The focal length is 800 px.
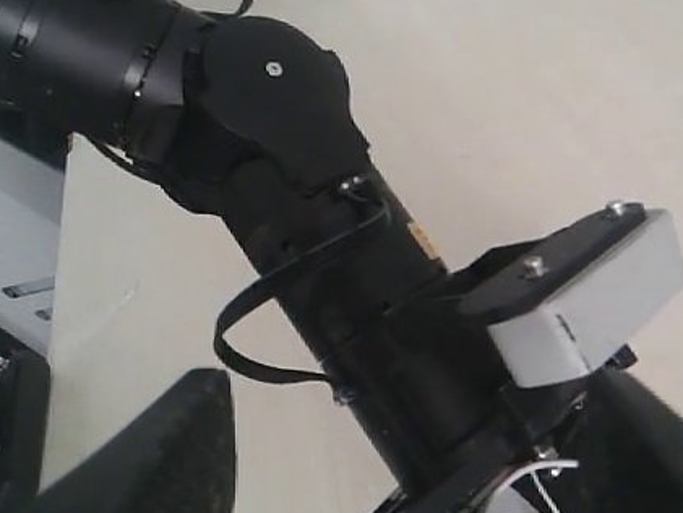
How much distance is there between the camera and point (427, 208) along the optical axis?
21.11 inches

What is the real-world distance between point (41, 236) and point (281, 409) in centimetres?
112.2

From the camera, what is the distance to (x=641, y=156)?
470 mm

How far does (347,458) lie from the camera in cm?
43.7

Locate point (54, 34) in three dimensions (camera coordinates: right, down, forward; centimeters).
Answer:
(-9.5, -7.4, 27.2)

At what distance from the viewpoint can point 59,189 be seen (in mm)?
1467

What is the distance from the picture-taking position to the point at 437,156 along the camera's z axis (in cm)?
56.8

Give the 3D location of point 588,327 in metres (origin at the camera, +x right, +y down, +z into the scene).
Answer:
(0.064, 0.018, 0.205)

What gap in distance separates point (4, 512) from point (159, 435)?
479mm

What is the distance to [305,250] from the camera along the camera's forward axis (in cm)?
26.8

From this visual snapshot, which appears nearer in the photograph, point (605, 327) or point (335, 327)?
point (605, 327)

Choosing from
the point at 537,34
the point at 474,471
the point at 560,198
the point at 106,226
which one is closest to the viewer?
the point at 474,471

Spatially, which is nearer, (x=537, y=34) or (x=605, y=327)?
(x=605, y=327)

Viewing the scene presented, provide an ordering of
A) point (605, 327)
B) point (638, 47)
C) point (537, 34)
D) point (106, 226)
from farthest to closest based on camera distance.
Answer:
point (106, 226) > point (537, 34) > point (638, 47) > point (605, 327)

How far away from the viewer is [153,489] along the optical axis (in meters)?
0.088

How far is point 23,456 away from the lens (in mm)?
550

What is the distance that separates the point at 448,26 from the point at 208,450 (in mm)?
622

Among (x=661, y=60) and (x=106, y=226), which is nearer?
(x=661, y=60)

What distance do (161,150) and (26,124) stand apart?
4.017 feet

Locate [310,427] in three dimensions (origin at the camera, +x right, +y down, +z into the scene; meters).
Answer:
(-0.017, 0.097, 0.464)

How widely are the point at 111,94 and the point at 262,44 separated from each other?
0.175 ft

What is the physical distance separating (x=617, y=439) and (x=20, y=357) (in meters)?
0.571

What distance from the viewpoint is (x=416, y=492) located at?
9.68 inches
